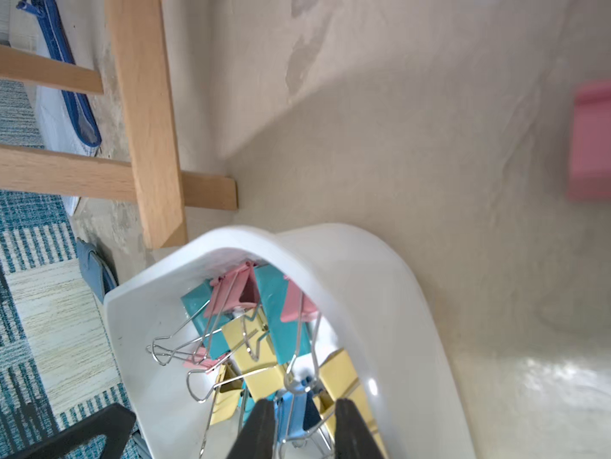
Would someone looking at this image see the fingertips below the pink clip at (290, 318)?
yes
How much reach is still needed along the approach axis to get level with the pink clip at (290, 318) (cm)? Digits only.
5.1
